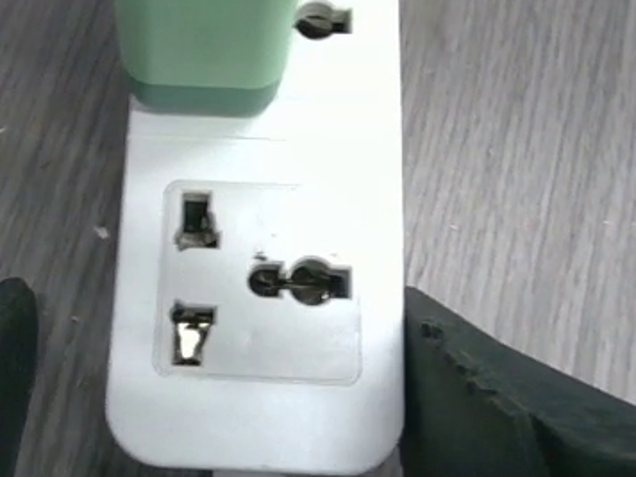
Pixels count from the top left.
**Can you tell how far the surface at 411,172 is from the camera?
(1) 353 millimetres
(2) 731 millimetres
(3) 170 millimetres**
3

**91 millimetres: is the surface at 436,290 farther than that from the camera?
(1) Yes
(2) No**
1

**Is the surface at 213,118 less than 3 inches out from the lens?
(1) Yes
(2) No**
2

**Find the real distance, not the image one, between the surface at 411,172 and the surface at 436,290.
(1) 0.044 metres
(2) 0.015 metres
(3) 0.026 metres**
3

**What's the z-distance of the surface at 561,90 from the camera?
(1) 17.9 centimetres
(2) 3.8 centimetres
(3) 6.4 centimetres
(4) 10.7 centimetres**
1

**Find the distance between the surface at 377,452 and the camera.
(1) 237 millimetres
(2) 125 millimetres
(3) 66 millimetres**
2

